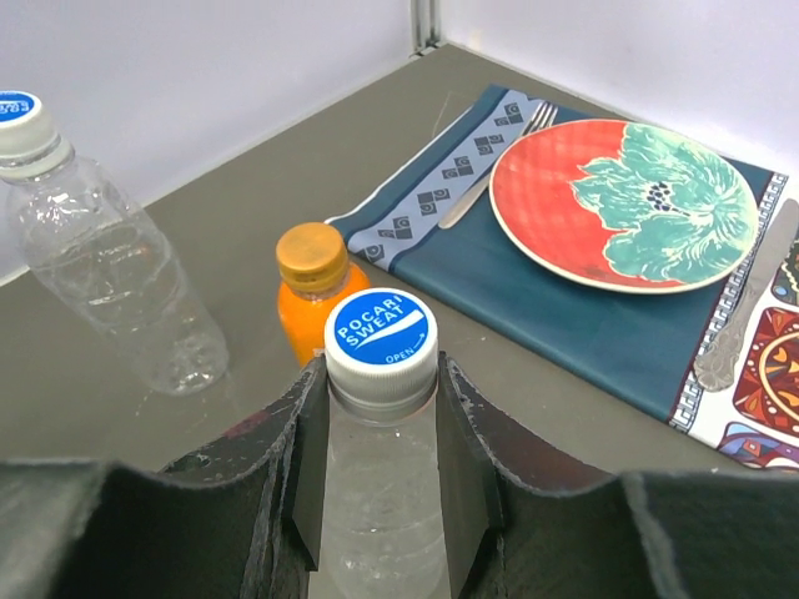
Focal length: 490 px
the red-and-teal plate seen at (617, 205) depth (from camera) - 432 mm.
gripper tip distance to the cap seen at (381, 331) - 27 mm.
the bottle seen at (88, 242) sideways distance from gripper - Left: 152 mm.
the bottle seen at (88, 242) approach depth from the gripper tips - 99 mm.
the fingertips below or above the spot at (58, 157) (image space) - Below.
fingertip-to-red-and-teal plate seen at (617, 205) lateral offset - Right: 198 mm.
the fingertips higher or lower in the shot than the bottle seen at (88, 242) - Lower.
